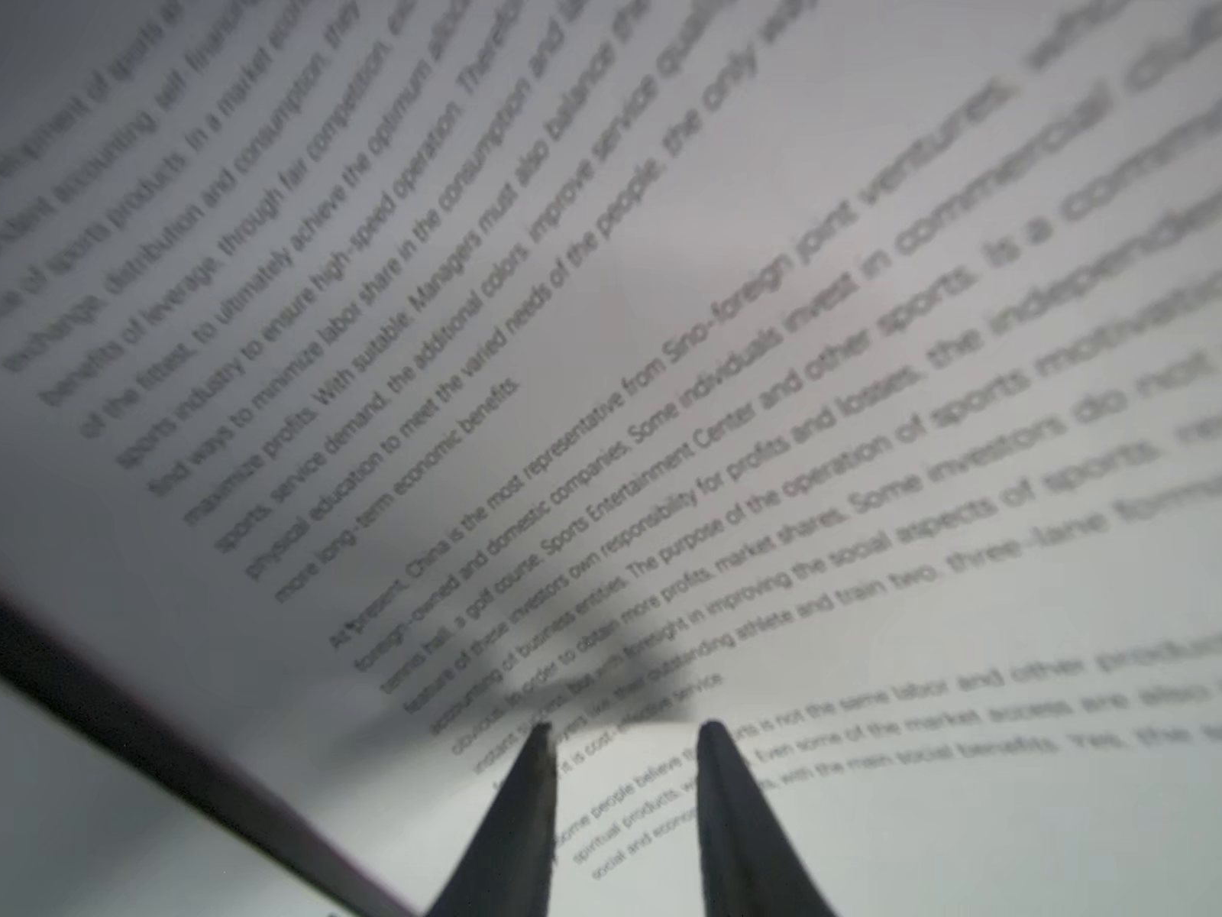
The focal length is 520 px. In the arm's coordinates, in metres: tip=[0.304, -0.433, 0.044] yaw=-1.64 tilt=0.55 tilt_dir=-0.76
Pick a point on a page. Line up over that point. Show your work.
Page: at (617, 367)
Going straight down, the gripper lands at: (604, 731)
Gap right in the image ≈ -0.006 m (as if seen from straight overhead; perspective puts the point's pixel right of the landing spot)
Gap up in the image ≈ 0.064 m
Image right, in the arm's axes = (cos(yaw), sin(yaw)) = (cos(-1.64), sin(-1.64)) = (-0.069, -0.998)
Image up, in the arm's axes = (-sin(yaw), cos(yaw)) = (0.998, -0.069)
Move = gap right × image right + gap up × image up = -0.006 × (-0.069, -0.998) + 0.064 × (0.998, -0.069) = (0.064, 0.002) m
Target = tip + move = (0.304, -0.433) + (0.064, 0.002) = (0.368, -0.431) m
Distance to move = √(0.064² + 0.002²) = 0.064 m
Lined up before moving (within 0.02 m)? 0.064 ≥ 0.02, so no
